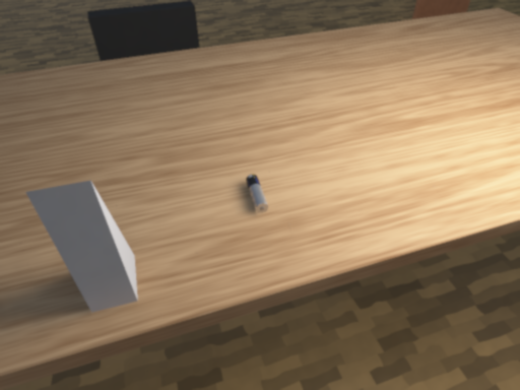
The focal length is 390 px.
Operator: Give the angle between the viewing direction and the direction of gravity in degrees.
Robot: 48 deg
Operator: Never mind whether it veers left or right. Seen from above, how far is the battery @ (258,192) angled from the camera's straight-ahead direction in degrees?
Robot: 13 deg
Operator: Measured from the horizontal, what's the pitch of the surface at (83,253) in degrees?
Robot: 90 deg
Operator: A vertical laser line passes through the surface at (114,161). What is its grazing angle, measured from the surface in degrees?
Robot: 90 deg
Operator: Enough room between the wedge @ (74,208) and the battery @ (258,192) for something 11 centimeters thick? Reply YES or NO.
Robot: YES
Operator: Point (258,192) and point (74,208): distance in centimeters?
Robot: 26 centimeters
